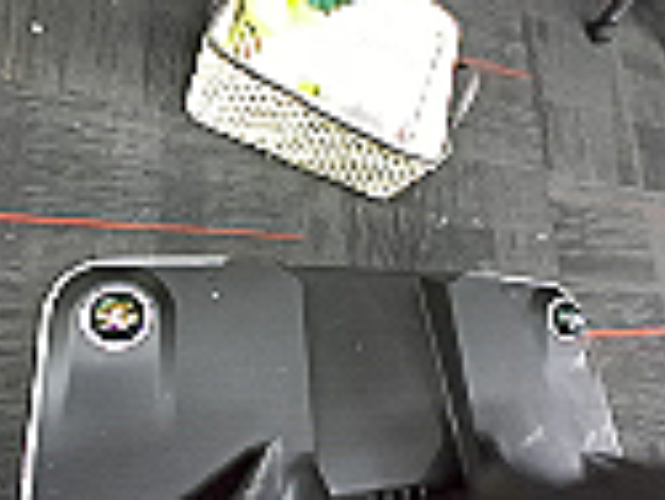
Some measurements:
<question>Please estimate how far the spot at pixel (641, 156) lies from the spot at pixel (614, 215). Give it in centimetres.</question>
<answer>around 25.1 centimetres</answer>
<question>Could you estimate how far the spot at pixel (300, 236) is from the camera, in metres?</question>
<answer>around 0.816 metres</answer>
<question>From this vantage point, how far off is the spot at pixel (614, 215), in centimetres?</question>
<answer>around 121.5 centimetres</answer>
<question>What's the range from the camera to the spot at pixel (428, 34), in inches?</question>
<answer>around 33.7 inches</answer>
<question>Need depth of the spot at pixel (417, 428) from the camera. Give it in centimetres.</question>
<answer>around 53.3 centimetres</answer>
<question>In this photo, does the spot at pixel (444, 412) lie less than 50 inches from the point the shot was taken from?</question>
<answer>yep</answer>
